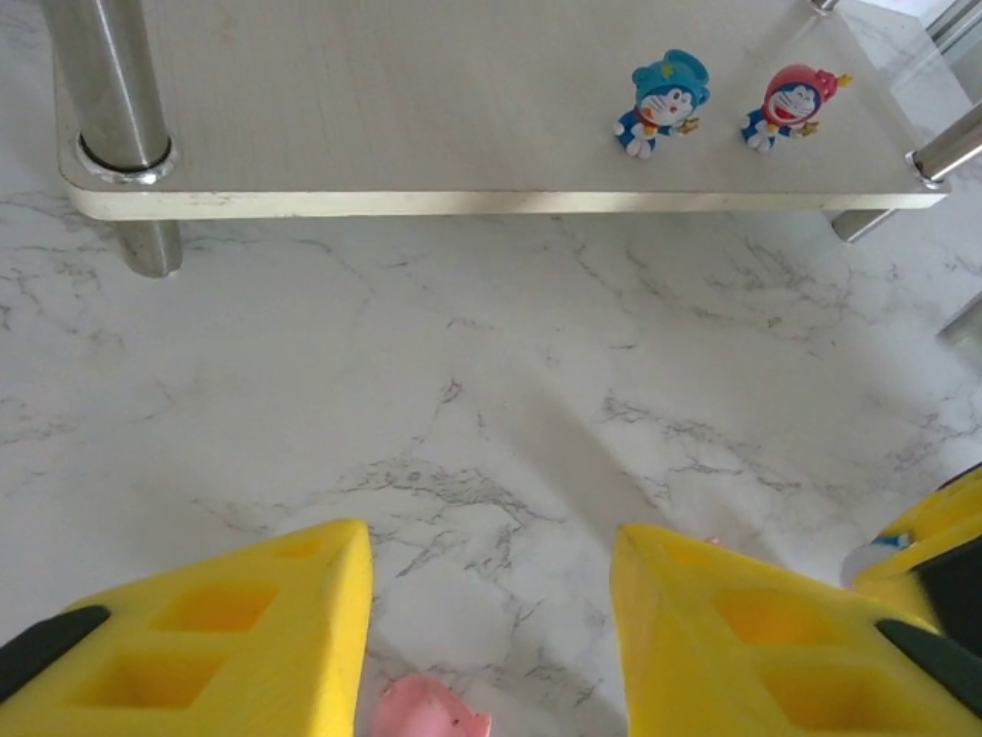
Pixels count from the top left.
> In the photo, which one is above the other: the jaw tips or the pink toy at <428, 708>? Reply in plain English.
In the photo, the jaw tips are above the pink toy at <428, 708>.
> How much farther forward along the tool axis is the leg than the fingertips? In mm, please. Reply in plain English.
About 118 millimetres, forward only.
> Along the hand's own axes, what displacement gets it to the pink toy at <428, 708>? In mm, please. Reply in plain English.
Roughly 22 millimetres left, 127 millimetres down and 50 millimetres forward.
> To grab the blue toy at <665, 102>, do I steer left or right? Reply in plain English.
That's right.
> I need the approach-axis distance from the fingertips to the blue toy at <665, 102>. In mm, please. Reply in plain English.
Around 225 millimetres forward.
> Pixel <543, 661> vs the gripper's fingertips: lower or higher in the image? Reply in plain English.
Pixel <543, 661> is lower in the image.
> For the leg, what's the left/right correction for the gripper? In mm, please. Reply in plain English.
Roughly 112 millimetres left.
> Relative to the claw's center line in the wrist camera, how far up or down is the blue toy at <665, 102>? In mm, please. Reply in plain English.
44 millimetres up relative to the gripper axis.
